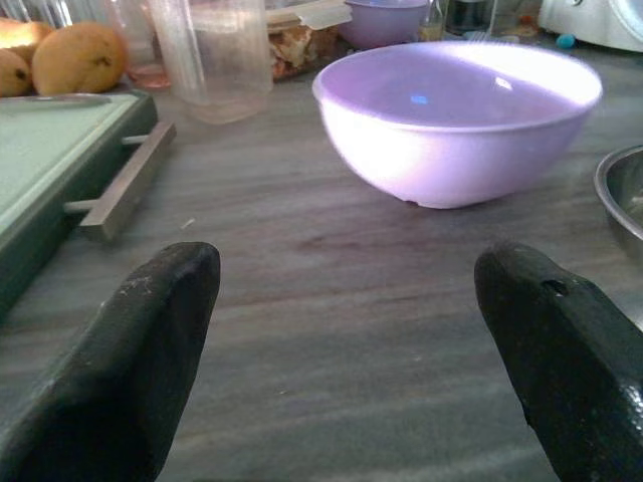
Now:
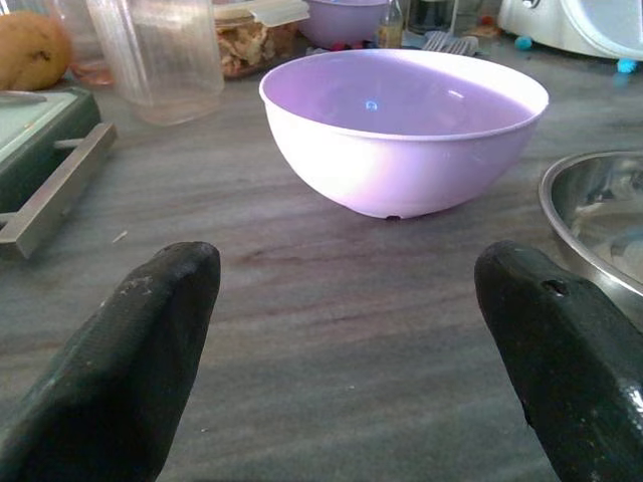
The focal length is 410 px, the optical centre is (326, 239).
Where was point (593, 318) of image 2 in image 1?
on the gripper
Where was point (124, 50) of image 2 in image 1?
[184, 54]
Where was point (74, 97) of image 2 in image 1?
[136, 99]
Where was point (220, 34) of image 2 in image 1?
[269, 37]
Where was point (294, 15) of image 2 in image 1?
[338, 18]
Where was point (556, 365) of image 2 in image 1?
on the gripper
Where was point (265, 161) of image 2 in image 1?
[317, 156]
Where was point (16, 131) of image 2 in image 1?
[89, 128]
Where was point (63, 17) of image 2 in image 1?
[124, 25]
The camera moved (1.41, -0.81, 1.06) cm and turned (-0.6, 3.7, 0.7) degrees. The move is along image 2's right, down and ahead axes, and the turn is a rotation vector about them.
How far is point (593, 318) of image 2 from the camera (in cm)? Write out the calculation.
In image 1: it moves with the camera, so can't triangulate
Depth ~ 6.4 cm
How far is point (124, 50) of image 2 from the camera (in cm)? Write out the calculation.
In image 1: (184, 54)
Lens distortion: small
Corrected for the turn = (184, 54) rotated by (0.6, -3.7, -0.7) degrees = (150, 46)
Disparity in x = 150 - 124 = 26 px
Pixels from centre = 150 - 326 = -176 px
Depth = (focal length * move right - pixels from centre * move ahead) / disparity = (410 * 1.41 - (-176) * 1.06) / 26 = (578.1 - (-186.56)) / 26 = 764.66 / 26 = 29.4 cm
